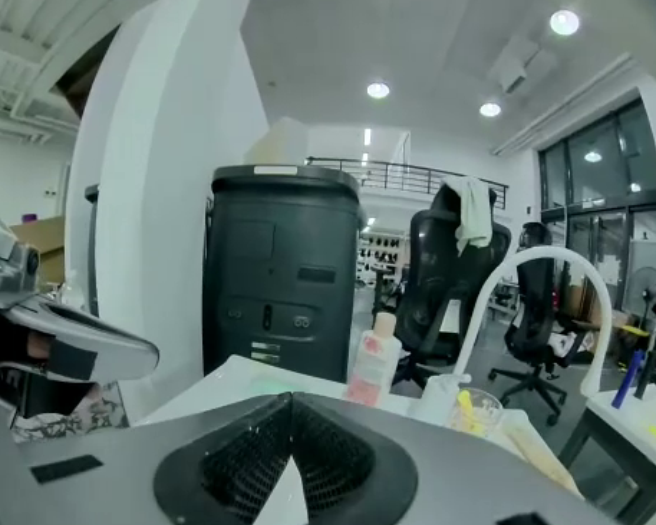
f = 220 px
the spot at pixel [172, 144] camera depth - 44 cm.
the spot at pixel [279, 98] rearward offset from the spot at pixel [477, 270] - 340 cm.
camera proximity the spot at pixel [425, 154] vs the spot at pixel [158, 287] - The spot at pixel [158, 287].
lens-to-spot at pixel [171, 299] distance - 49 cm.
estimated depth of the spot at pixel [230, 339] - 67 cm.
